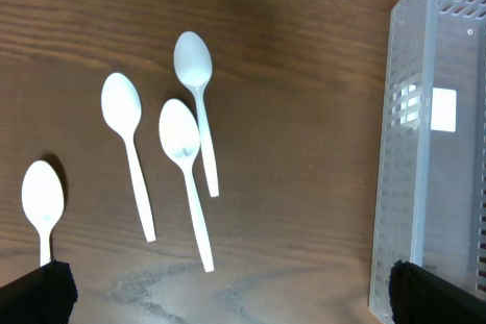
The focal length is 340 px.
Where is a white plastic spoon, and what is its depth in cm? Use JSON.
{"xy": [41, 185], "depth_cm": 32.1}
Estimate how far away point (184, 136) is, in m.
0.33
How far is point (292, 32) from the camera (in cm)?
35.3
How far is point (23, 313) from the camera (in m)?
0.08
